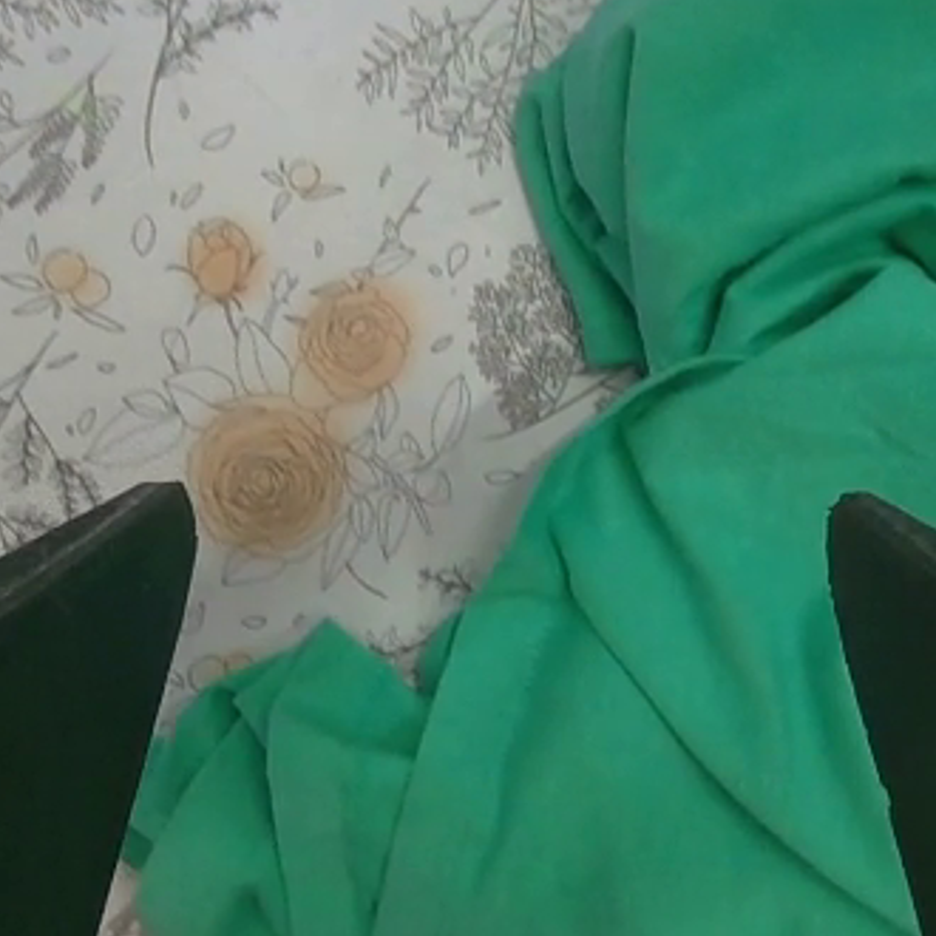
end effector advance needed to reach the soft green shirt at (920, 256) ... 96 millimetres
fingertip-to-soft green shirt at (920, 256) lateral offset ... 90 millimetres right
